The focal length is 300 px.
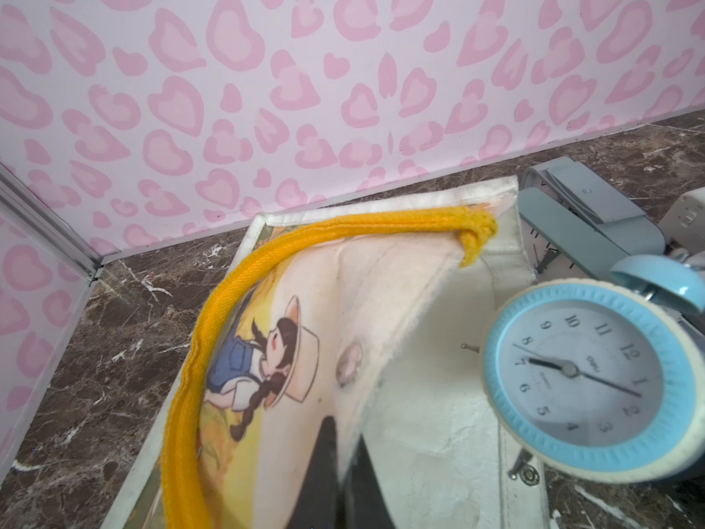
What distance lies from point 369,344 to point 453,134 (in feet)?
1.702

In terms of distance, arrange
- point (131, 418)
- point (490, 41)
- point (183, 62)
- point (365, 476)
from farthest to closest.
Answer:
point (490, 41)
point (183, 62)
point (131, 418)
point (365, 476)

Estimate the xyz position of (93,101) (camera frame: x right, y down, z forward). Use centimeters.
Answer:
(-35.3, -20.8, 38.6)

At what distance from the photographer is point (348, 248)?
0.131 metres

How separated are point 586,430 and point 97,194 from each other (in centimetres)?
65.2

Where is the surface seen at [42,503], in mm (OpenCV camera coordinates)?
(-326, 236, 296)

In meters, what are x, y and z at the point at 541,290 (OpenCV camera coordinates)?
(0.094, 0.012, 0.152)

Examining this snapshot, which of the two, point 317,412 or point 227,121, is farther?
point 227,121

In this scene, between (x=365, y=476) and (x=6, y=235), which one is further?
(x=6, y=235)

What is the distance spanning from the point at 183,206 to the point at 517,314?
0.545 metres

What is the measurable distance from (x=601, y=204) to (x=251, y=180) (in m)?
0.474

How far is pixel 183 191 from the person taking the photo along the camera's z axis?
0.498m

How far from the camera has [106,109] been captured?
1.295ft

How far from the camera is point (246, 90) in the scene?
41.2 cm

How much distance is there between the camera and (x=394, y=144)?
0.510 m

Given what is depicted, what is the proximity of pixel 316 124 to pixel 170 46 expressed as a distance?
0.207 m

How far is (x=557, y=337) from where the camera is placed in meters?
0.146

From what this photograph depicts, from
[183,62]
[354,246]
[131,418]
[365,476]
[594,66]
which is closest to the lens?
[365,476]

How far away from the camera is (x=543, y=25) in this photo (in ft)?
1.401

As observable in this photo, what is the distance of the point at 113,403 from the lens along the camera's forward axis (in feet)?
1.156

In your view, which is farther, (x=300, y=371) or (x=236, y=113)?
(x=236, y=113)

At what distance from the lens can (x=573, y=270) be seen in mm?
270

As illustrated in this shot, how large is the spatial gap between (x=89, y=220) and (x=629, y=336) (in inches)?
27.63
